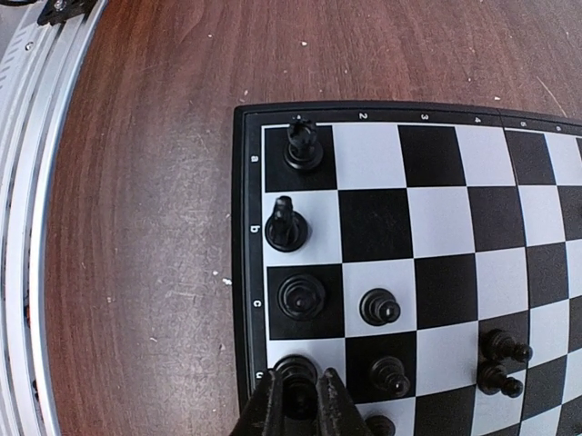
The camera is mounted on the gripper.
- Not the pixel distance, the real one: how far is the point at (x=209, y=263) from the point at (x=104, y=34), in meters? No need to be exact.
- ~0.20 meters
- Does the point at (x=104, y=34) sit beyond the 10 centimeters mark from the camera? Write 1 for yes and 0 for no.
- 1
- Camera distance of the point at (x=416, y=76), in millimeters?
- ~161 millimeters
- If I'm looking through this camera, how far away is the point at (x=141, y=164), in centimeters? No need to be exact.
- ~16 centimeters
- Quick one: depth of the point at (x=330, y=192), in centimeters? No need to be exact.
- ~13 centimeters
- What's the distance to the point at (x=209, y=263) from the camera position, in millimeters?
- ~145 millimeters
